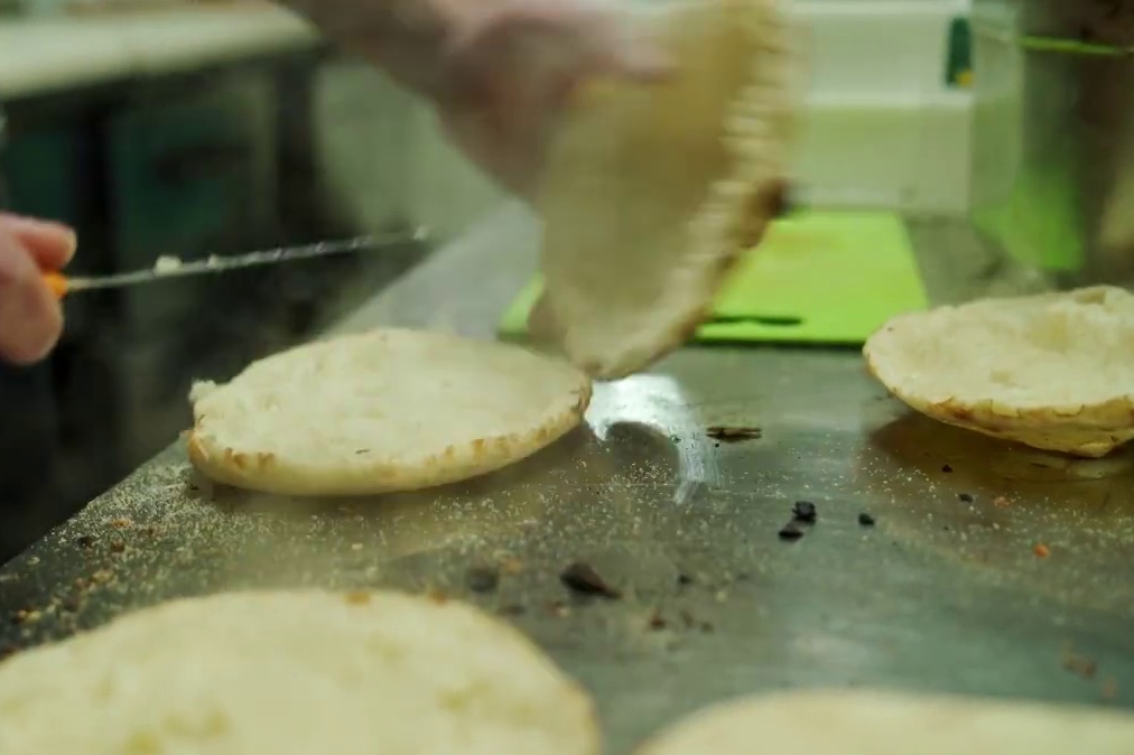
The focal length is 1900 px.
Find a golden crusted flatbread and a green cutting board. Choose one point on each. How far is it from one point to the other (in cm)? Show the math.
Golden crusted flatbread: pixel (382, 415), depth ~ 64.7 cm
Green cutting board: pixel (805, 285), depth ~ 82.0 cm
Gap in the image plane ~ 18.7 cm
Depth gap = 82.0 - 64.7 = 17.3 cm
Distance = sqrt(gap in the image plane**2 + depth gap**2) = sqrt(18.7**2 + 17.3**2) = 25.5 cm
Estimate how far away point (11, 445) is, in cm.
75.8
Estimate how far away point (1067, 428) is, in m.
0.60
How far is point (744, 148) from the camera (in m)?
0.60
